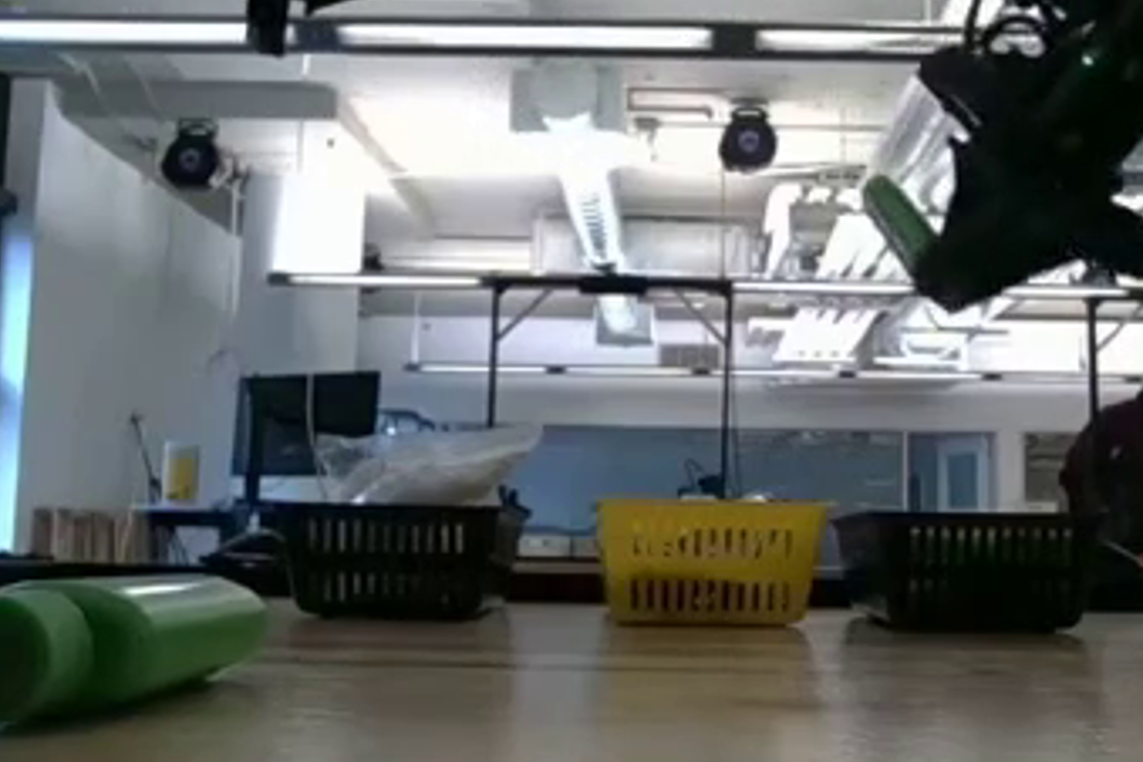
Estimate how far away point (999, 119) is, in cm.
49.9
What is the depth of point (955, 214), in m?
0.571
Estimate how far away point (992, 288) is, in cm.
58.4
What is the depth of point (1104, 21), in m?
0.546
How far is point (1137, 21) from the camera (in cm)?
52.8
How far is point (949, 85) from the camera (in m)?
0.508
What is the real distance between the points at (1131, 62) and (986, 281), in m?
0.125
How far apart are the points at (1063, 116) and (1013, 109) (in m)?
0.057
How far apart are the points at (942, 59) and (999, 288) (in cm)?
12.8
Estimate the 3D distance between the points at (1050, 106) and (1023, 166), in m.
0.039
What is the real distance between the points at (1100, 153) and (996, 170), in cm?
5.5
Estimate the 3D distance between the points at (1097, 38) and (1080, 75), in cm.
2.0
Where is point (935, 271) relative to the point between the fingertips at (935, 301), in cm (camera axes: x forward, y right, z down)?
-1.5, -0.3, -1.4
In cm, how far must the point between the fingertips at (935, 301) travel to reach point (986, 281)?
2.8
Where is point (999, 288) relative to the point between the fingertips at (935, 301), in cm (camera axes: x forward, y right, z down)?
-0.7, 3.2, -0.6
